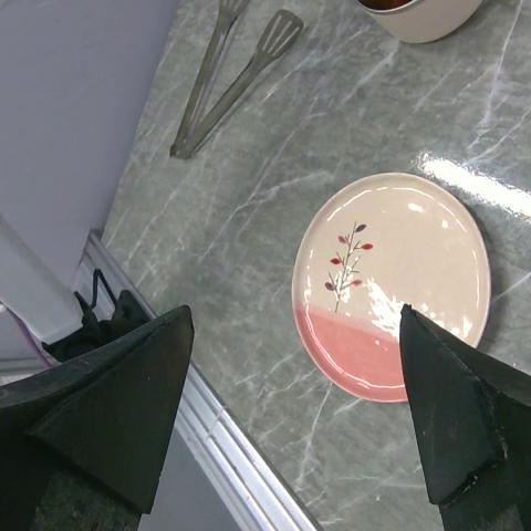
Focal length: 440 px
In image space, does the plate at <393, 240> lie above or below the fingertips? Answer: Above
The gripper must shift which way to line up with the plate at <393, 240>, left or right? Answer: Right
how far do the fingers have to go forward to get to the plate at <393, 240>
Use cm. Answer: 19.3 cm
